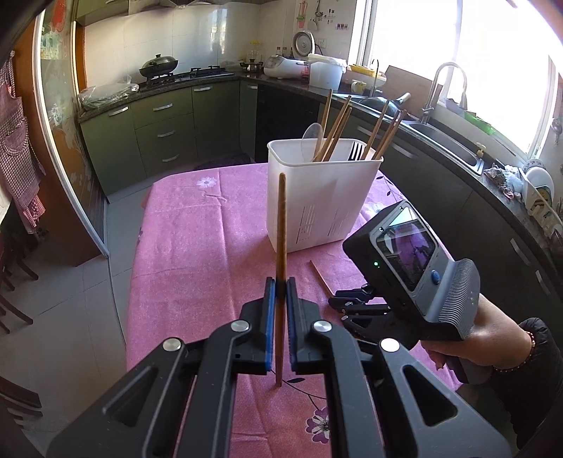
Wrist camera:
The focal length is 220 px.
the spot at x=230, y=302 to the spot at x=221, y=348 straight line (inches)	8.2
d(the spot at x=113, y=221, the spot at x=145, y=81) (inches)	46.8
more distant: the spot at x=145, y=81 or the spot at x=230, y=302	spot at x=145, y=81
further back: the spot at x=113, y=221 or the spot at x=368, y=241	spot at x=113, y=221
